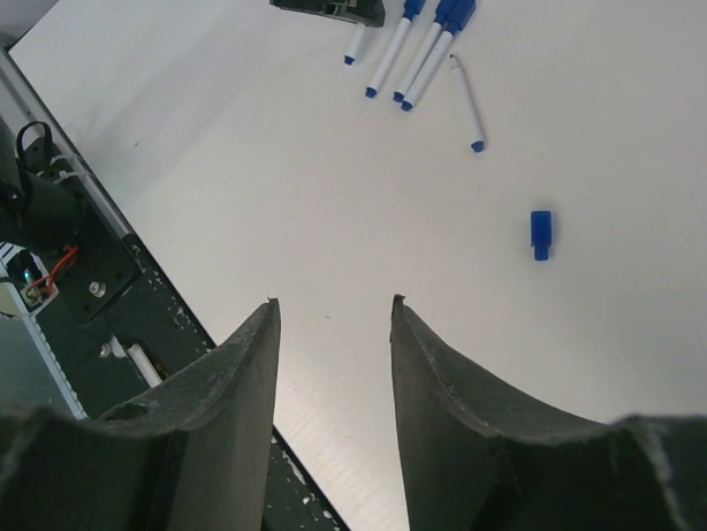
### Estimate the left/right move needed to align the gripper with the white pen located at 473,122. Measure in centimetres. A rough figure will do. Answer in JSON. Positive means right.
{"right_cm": 10}

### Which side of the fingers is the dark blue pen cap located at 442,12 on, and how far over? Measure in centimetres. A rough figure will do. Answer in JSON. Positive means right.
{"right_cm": 8}

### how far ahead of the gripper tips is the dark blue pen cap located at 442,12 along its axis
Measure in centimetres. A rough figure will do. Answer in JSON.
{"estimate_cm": 32}

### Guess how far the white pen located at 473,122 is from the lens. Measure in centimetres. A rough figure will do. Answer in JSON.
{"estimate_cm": 37}

